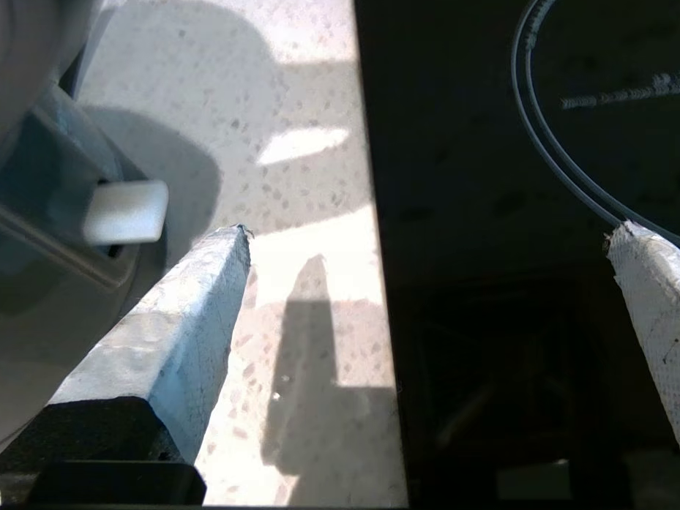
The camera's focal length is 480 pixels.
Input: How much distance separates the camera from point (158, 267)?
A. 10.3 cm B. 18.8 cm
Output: B.
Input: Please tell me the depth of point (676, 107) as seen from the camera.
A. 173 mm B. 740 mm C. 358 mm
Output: A.
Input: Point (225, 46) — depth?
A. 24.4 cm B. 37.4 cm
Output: A.
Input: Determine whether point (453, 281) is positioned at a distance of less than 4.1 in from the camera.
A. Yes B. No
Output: B.
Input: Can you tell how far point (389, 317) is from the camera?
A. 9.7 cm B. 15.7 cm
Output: B.
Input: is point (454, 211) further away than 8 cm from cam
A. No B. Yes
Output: B.
